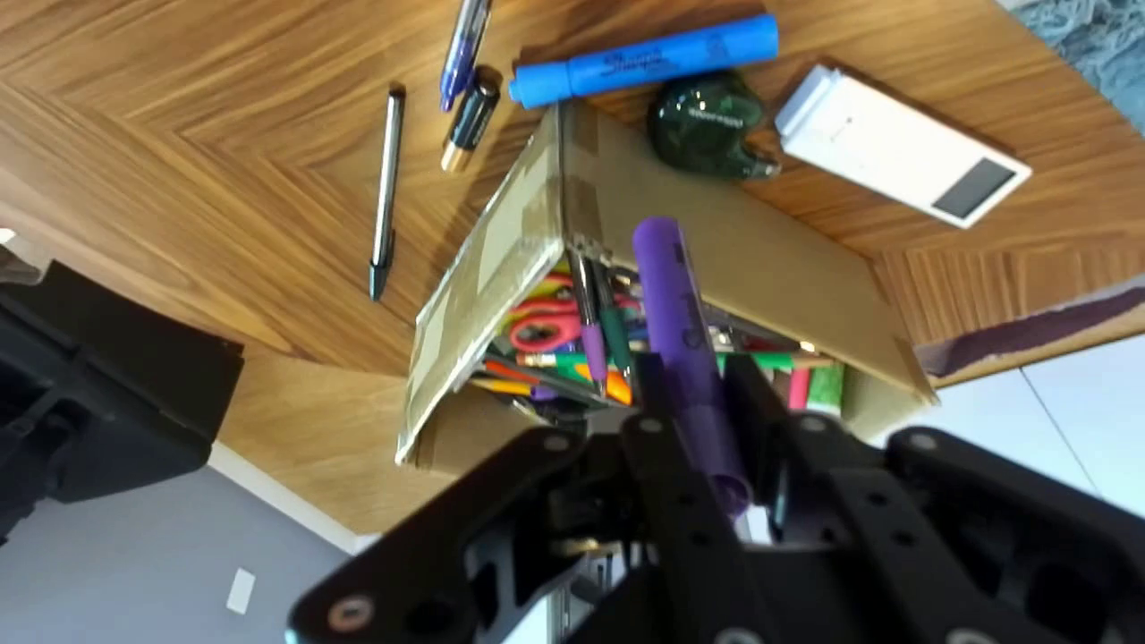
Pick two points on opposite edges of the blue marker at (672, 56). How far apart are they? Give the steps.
Physical span ≈ 12.0 cm
Endpoints: (509, 92), (777, 34)
Span in pixels = √((777 − 509)² + (92 − 34)²) = 274 px
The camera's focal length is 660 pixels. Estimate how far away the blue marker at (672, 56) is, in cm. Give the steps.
Distance = focal length × physical span ÷ span in pixels = 660 × 12.0 ÷ 274 = 28.9 cm
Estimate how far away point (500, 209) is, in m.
0.330
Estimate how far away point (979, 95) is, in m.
0.323
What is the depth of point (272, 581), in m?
2.498
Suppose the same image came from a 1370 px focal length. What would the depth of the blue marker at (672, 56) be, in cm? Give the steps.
Distance = focal length × physical span ÷ span in pixels = 1370 × 12.0 ÷ 274 = 60.0 cm
